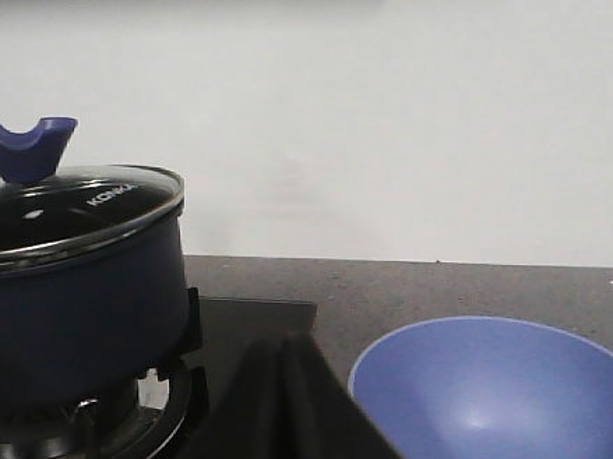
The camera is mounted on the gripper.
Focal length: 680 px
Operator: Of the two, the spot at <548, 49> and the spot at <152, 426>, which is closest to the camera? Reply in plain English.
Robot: That's the spot at <152, 426>.
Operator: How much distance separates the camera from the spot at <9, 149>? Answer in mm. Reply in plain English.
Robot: It's about 368 millimetres away.
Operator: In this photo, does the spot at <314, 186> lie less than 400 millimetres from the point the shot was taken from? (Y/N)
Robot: N
